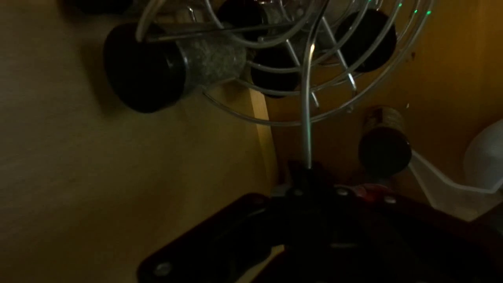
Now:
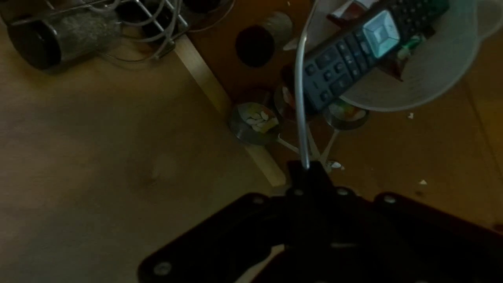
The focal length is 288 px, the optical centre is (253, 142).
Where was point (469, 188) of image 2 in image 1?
out of view
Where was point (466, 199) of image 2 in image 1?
out of view
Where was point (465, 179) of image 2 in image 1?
out of view
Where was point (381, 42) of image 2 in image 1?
out of view
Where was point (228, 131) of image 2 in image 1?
hidden
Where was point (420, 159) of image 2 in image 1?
out of view
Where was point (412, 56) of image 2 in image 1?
out of view
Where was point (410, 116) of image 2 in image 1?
hidden
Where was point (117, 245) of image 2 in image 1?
out of view
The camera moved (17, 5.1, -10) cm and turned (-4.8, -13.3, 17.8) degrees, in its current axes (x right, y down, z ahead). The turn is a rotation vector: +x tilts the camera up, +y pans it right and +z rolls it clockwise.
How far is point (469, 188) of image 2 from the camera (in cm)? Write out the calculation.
Match in image 1: out of view, so can't triangulate
Estimated depth ~ 42.1 cm
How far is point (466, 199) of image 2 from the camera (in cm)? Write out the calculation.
Match in image 1: out of view, so can't triangulate
Estimated depth ~ 43.2 cm
